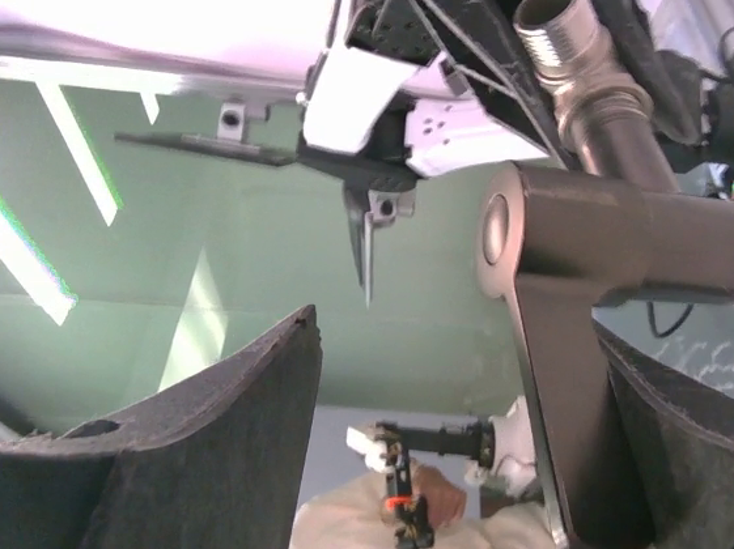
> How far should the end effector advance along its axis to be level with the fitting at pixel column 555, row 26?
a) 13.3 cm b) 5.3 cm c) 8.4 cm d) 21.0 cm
b
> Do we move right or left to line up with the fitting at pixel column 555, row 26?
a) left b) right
b
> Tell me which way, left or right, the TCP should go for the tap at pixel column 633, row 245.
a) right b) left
a
